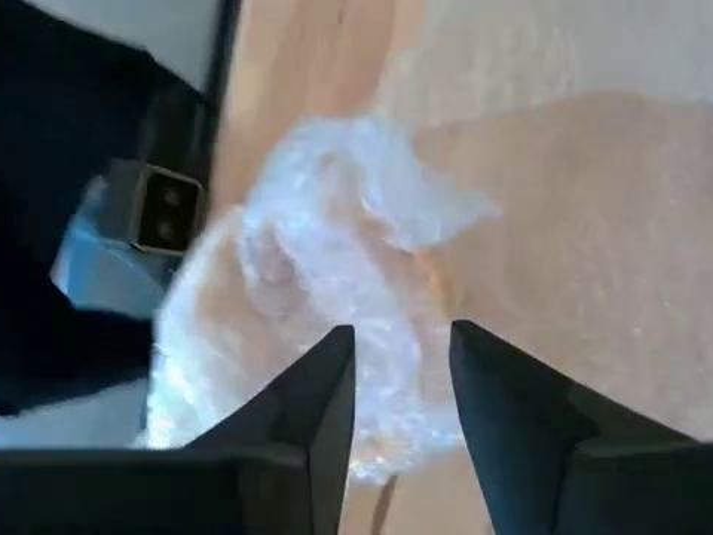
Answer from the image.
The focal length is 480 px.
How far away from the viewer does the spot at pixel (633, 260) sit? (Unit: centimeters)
20.7 centimeters
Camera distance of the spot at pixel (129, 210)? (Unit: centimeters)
23.3 centimeters
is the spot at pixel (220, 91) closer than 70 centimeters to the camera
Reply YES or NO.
YES
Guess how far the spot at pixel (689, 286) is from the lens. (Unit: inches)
7.8 inches
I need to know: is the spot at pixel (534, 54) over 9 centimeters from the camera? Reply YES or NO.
YES
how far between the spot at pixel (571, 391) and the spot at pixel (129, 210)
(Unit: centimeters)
21.9 centimeters
